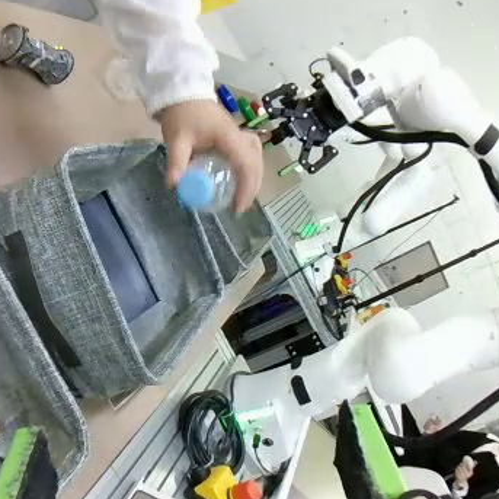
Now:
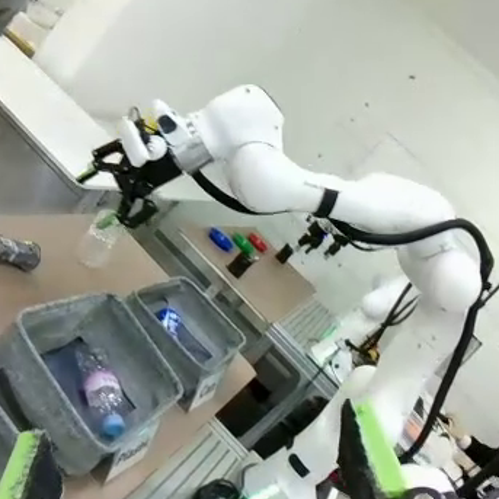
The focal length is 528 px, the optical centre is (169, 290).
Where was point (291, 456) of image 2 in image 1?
[295, 378]
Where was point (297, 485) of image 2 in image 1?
[292, 412]
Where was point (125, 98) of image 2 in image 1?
out of view
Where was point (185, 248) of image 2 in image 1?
hidden
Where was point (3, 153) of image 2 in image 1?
out of view
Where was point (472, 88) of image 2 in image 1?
out of view
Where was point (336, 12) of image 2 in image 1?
out of view
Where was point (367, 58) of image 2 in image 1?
out of view
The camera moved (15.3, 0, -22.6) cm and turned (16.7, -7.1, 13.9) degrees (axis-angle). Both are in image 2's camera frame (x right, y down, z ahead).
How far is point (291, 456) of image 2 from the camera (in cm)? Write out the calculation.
In image 1: (295, 378)
Lens distortion: too large to triangulate
Depth ≈ 105.9 cm
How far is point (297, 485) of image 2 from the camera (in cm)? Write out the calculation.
In image 1: (292, 412)
Lens distortion: too large to triangulate
Depth ≈ 105.2 cm
